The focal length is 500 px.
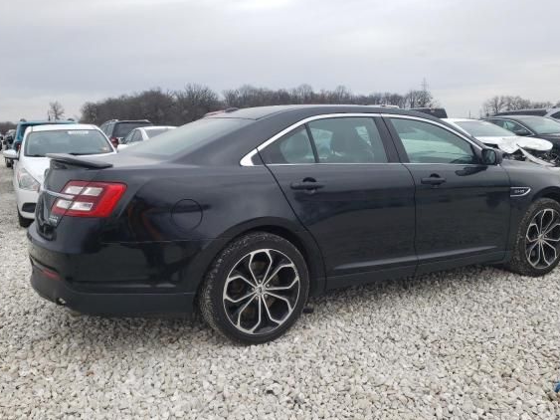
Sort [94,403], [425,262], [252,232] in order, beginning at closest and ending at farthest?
[94,403] < [252,232] < [425,262]

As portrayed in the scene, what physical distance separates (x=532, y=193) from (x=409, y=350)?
2180mm

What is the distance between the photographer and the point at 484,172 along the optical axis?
421 cm

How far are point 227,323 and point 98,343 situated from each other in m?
0.91

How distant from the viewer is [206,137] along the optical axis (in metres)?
3.43

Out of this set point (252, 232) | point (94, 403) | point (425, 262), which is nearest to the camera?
point (94, 403)

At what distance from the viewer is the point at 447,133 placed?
4196 millimetres

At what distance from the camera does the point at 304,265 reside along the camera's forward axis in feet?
11.0

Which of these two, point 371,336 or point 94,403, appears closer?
point 94,403

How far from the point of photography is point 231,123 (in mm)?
3573

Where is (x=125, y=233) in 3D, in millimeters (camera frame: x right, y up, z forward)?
(-878, -133, 2856)

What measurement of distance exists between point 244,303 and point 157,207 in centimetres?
84

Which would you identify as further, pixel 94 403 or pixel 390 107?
pixel 390 107

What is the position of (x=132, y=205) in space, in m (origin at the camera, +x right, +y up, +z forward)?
(-0.84, 0.03, 2.86)

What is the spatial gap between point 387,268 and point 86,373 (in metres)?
2.16

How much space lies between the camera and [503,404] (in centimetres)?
267

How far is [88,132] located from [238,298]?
6717 millimetres

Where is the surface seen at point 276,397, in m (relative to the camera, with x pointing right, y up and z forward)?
(-0.02, -1.04, 2.74)

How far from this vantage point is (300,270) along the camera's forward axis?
3.34 meters

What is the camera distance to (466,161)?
4198mm

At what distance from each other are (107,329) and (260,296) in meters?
1.14

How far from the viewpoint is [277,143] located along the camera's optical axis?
3.39 m

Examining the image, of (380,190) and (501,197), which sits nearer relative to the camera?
(380,190)
